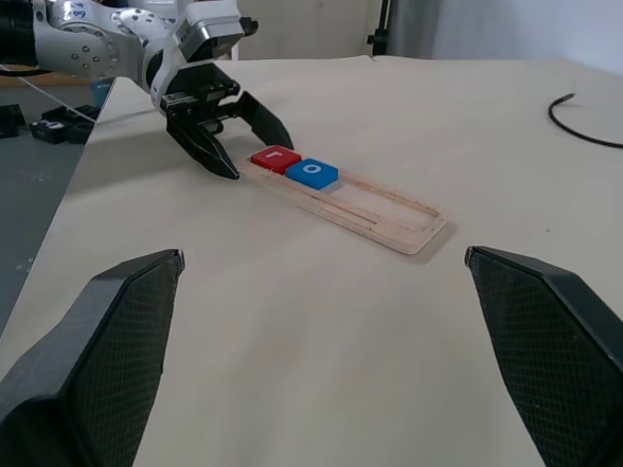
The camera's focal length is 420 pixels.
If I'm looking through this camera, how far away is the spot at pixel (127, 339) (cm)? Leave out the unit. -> 7.0
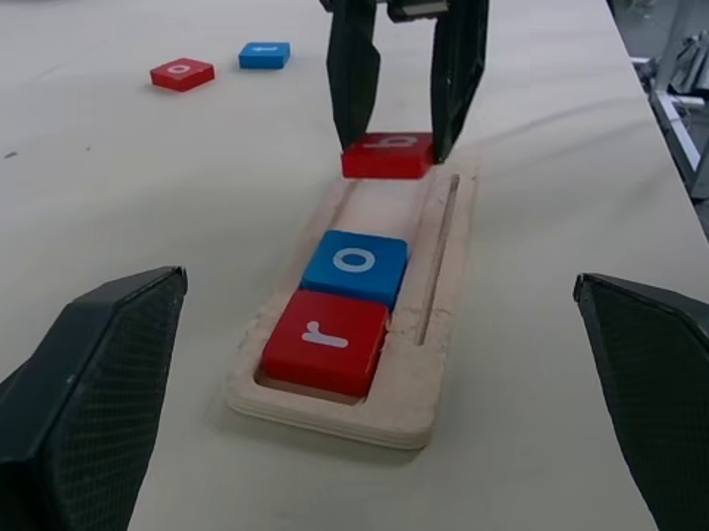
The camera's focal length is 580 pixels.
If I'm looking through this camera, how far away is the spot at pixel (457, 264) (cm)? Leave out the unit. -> 19.1
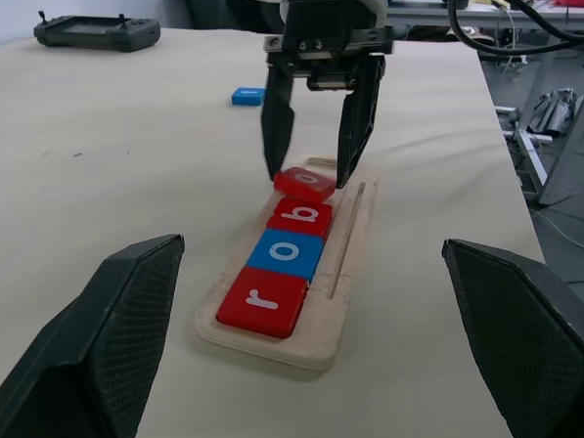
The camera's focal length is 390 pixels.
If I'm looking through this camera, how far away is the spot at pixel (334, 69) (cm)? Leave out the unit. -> 21.7
